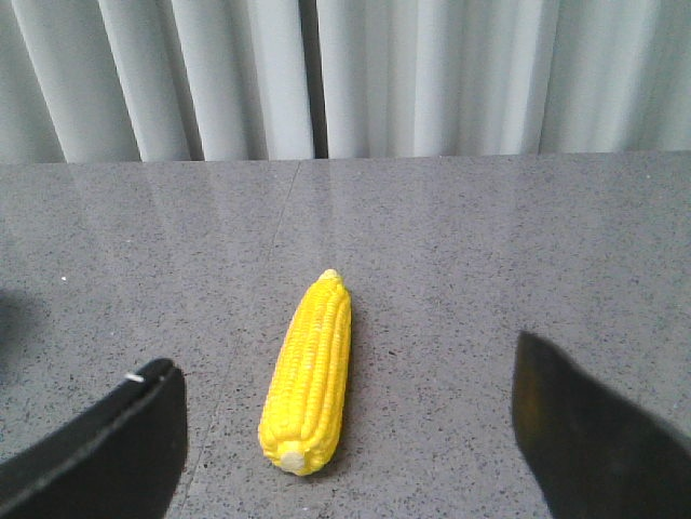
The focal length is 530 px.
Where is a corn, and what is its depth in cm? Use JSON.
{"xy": [303, 408], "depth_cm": 31.2}
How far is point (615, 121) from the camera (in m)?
0.674
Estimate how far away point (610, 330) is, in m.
0.419
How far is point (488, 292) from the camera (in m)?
0.465
